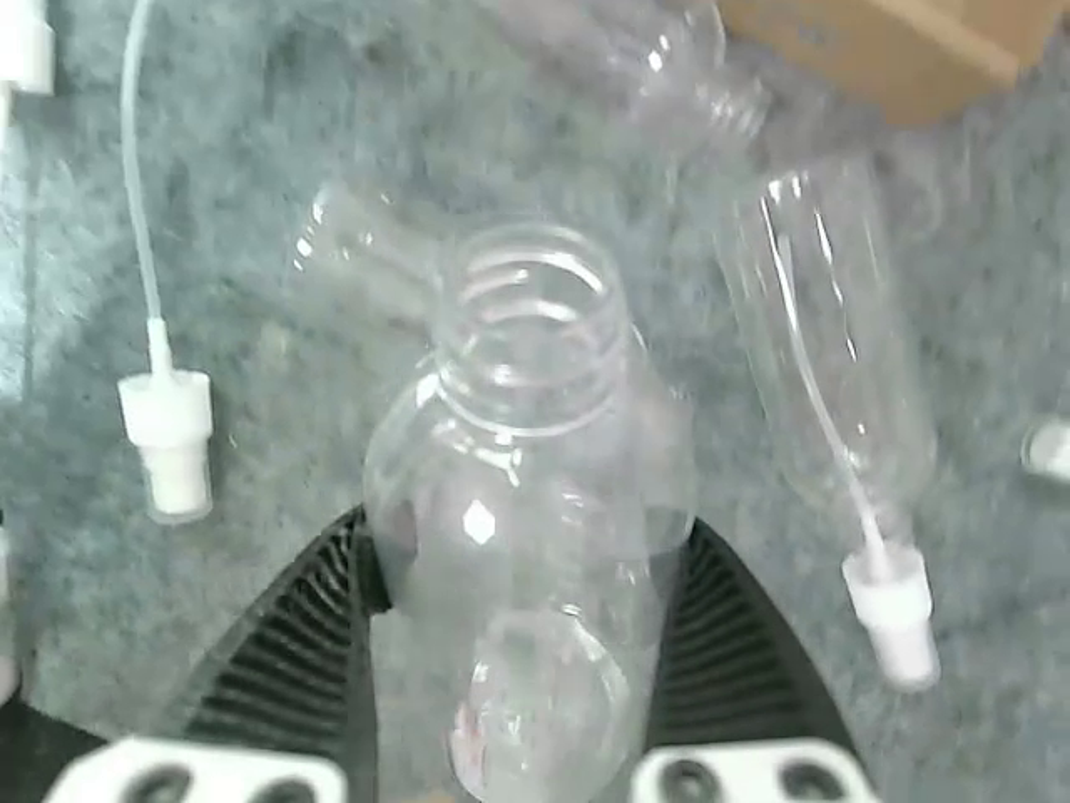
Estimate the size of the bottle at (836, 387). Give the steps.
Physical size ≈ 16.8 cm
Opposite edges: (784, 172), (909, 688)
Apparent size = √((909 - 784)² + (688 - 172)²) = 531 px
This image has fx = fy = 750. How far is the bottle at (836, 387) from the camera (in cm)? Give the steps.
Depth = focal length × physical size / apparent size = 750 × 16.8 / 531 = 23.7 cm
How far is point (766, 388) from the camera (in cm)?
22.8
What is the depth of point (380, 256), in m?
0.219
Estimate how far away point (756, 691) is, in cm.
9.1
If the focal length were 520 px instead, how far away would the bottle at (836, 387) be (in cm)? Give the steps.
Depth = focal length × physical size / apparent size = 520 × 16.8 / 531 = 16.5 cm
